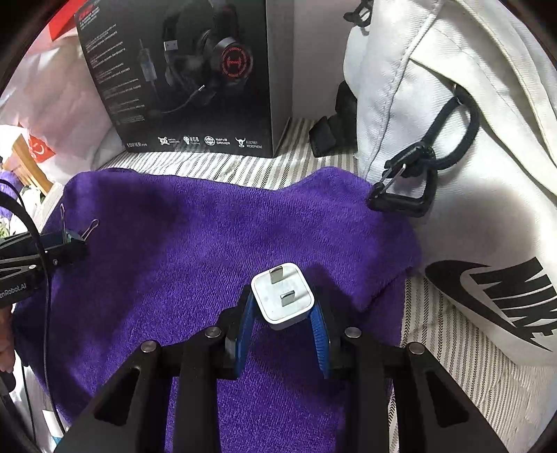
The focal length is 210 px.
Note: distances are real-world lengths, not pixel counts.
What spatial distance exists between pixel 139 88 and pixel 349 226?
22.5 centimetres

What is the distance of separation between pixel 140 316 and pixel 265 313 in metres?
0.095

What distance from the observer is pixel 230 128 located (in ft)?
0.567

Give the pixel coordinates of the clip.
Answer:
[71, 237]

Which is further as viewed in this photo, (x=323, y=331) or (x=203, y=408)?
(x=323, y=331)

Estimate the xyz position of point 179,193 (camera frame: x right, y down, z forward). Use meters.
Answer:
(-0.072, -0.031, 0.134)

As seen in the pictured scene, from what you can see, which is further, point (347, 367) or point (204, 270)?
point (204, 270)

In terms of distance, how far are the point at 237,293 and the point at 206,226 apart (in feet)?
0.168

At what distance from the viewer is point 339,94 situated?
0.190m

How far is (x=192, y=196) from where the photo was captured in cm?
13.3

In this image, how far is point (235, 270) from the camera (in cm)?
13.4

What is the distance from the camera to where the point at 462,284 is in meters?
0.090

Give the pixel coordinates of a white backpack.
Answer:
(470, 139)

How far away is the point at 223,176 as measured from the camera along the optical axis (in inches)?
7.38

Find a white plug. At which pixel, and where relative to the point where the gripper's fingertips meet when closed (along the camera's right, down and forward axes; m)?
[283, 301], offset (-0.001, -0.006, -0.032)

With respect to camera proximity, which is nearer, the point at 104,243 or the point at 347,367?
the point at 347,367

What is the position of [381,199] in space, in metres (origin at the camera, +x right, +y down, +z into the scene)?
(0.043, -0.017, 0.085)

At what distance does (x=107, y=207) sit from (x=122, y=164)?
10.0cm

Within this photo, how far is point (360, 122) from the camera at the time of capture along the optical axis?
0.105 metres

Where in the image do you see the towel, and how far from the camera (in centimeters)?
(209, 237), 14.3 centimeters

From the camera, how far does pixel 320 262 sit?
12.6 centimetres
